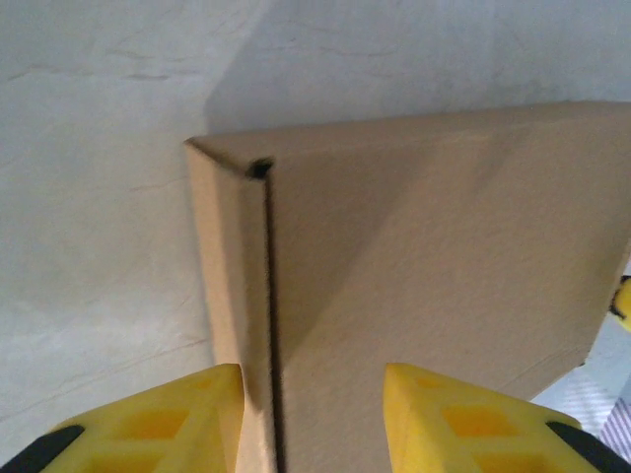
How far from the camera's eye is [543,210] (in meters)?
0.142

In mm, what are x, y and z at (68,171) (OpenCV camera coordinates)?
(-57, -16, 90)

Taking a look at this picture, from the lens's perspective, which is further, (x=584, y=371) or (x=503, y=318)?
(x=584, y=371)

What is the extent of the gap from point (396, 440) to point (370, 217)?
5.0 cm

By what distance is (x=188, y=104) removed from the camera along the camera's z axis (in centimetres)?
9.9

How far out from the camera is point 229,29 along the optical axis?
0.321 feet

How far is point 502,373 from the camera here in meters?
0.172

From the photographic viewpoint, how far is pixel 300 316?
0.304 ft

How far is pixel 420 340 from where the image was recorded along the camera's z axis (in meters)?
0.125

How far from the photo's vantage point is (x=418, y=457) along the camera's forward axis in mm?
67

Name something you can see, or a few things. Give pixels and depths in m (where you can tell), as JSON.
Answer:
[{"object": "box", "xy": [424, 247], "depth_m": 0.110}, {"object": "narrow side wall", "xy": [232, 256]}]

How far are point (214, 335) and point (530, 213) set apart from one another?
0.118 metres

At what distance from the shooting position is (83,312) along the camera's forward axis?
0.103m

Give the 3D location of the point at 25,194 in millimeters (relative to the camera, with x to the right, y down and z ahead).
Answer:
(-65, -10, 87)

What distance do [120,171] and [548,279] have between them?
0.553 ft

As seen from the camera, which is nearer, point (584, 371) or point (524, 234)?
point (524, 234)

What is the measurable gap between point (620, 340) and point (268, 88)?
47.9 centimetres

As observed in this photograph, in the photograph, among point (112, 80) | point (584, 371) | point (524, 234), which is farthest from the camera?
point (584, 371)
